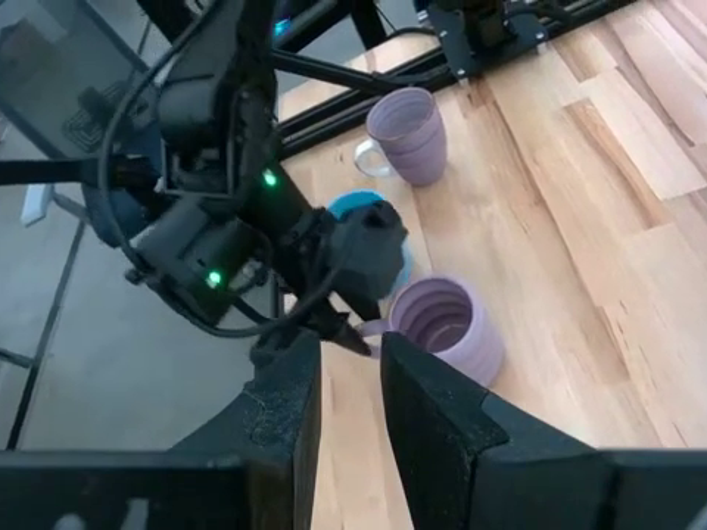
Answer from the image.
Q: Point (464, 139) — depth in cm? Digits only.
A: 65.1
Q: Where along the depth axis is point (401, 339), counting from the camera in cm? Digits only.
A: 10.6
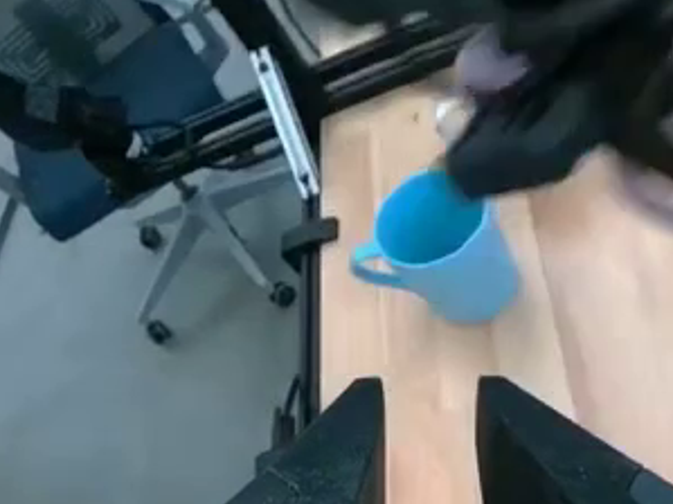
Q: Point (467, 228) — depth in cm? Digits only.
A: 55.2
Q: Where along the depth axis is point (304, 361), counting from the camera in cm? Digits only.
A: 62.3
